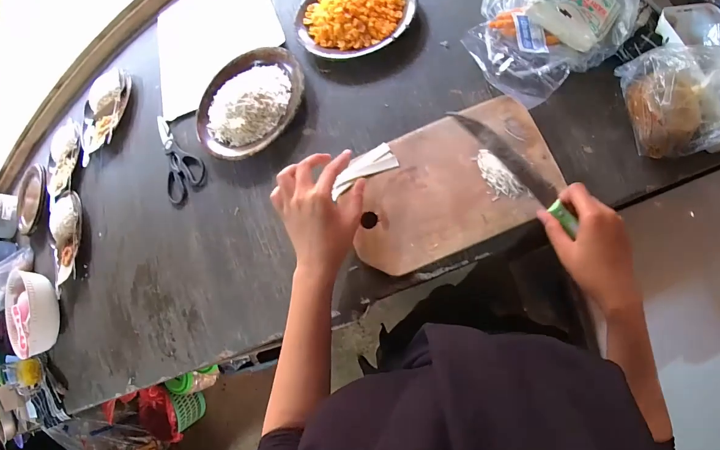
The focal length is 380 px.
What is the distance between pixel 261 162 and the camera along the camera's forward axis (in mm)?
527

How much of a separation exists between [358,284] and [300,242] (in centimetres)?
10.4

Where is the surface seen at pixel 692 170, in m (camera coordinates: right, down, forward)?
(0.467, -0.103, 0.376)

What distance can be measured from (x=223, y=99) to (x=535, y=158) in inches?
17.96

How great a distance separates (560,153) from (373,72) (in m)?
0.28

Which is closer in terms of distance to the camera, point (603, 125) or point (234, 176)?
point (603, 125)

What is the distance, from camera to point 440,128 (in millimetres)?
450

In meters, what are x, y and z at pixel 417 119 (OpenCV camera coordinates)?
(0.073, -0.140, 0.479)

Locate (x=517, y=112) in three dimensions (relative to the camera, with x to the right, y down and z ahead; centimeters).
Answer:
(18.6, -14.2, 41.3)

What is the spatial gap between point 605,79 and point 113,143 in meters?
0.87

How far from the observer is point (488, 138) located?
14.61 inches

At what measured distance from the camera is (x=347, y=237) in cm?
41.1

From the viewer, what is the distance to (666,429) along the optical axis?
0.835 feet

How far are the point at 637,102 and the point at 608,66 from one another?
0.257ft

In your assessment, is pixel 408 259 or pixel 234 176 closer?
pixel 408 259

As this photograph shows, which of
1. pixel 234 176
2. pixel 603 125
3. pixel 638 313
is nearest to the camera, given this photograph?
pixel 638 313

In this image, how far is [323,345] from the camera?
405mm

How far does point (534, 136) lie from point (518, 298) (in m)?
0.93

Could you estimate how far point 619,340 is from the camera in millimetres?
277

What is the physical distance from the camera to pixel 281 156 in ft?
1.71

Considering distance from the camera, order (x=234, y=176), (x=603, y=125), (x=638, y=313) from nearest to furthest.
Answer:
(x=638, y=313) < (x=603, y=125) < (x=234, y=176)

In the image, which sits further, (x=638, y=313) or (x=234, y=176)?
(x=234, y=176)

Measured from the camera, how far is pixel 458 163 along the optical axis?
43.9cm
